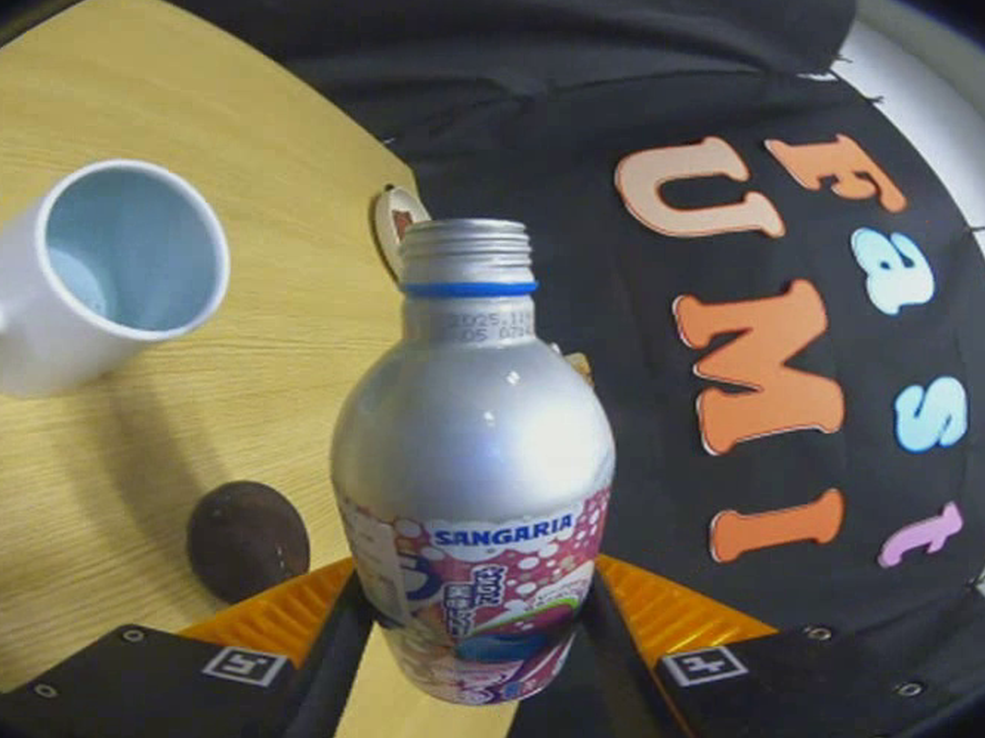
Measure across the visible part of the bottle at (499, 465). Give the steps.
Physical span ≈ 5.3 cm
Edges: (334, 432), (610, 487)
Span in pixels = sqrt((610 - 334)^2 + (487 - 432)^2) = 281 px
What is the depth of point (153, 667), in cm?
5.9
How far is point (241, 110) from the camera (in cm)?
35.9
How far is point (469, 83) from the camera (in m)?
0.90
